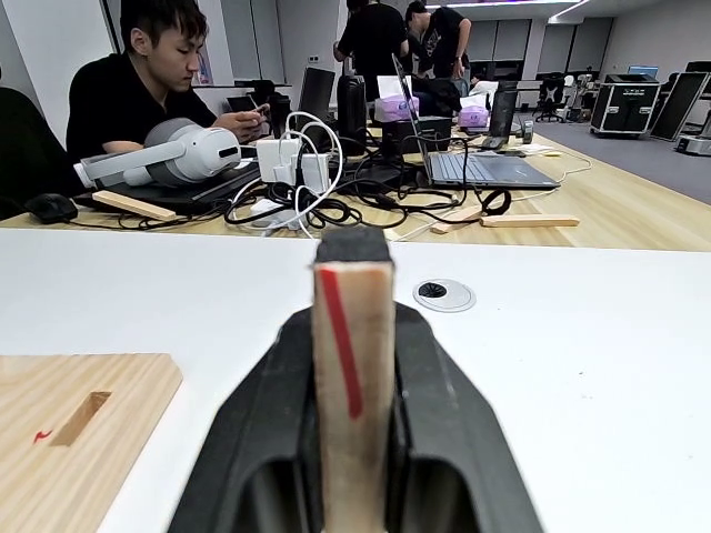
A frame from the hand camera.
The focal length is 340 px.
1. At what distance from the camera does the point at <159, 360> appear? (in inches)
8.5 inches.
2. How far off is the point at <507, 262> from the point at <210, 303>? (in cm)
30.9 centimeters.
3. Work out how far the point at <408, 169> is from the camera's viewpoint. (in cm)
74.5 centimeters.
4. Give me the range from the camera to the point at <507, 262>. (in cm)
36.8 centimeters.
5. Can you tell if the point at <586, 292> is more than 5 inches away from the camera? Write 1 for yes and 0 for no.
1
